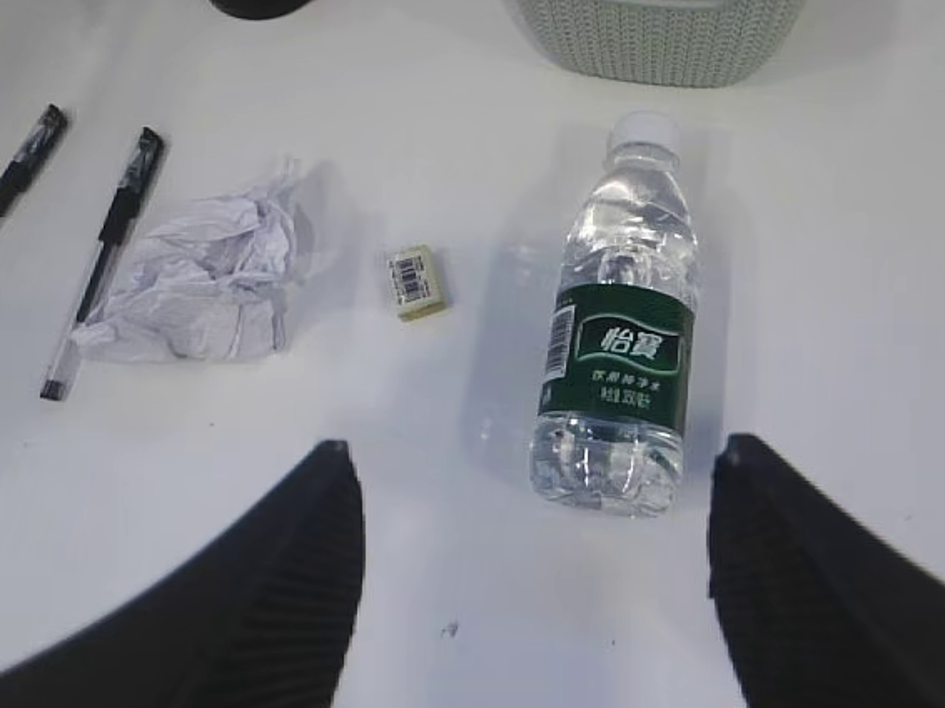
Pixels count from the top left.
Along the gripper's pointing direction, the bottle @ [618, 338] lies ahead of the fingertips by 0.181 meters.
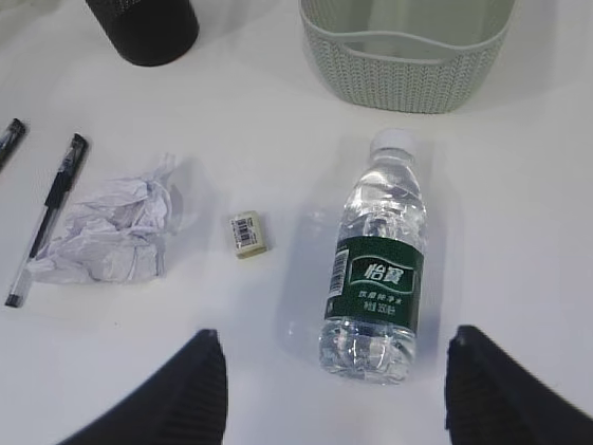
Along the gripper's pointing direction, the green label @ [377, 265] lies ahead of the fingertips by 0.183 meters.
